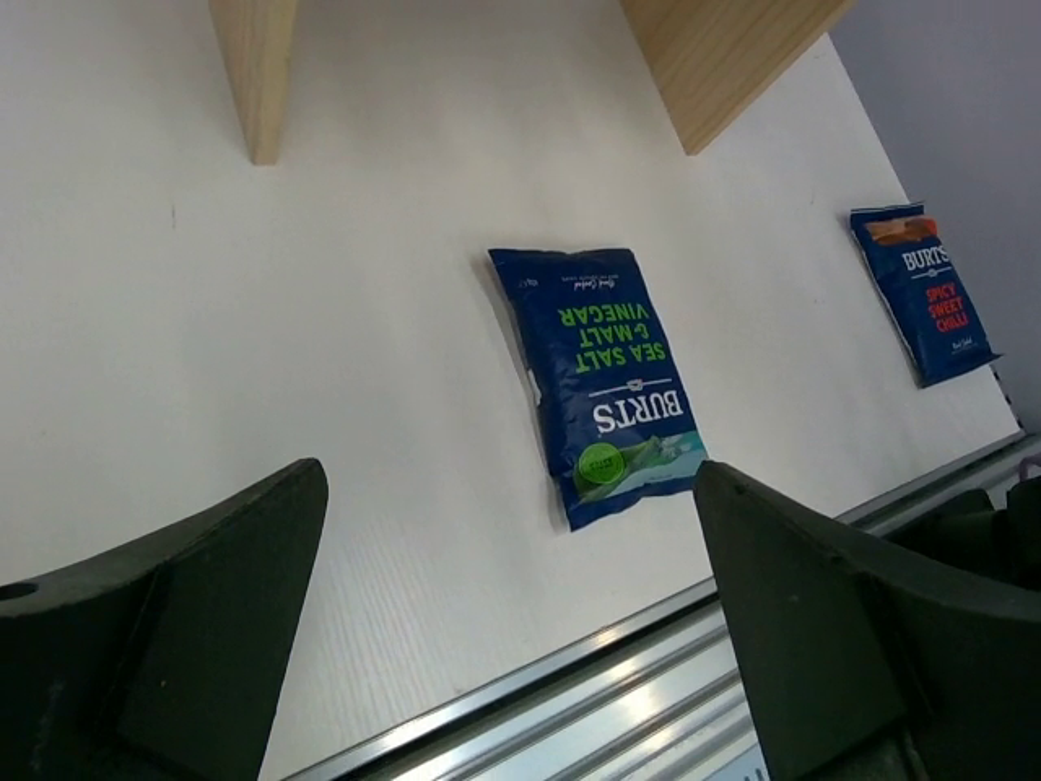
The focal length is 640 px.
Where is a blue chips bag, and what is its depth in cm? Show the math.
Pixel: (620, 431)
Edges: (559, 252), (639, 498)
Apparent size = √((639 - 559)² + (498 - 252)²) = 259 px
True size ≈ 18.3 cm
Distance from the camera = focal length · true size / apparent size = 640 · 18.3 / 259 = 45.2 cm
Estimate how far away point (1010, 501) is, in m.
0.489
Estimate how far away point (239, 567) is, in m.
0.103
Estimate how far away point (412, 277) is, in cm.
43.0
